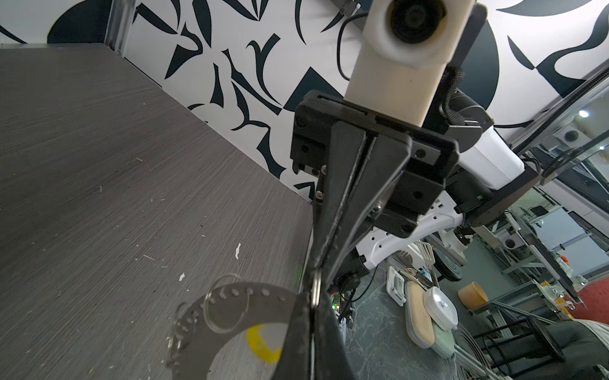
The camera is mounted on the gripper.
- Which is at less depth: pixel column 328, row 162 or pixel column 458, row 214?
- pixel column 328, row 162
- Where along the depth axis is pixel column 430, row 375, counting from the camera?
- 585 mm
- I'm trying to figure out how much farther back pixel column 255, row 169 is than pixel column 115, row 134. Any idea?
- 208 mm
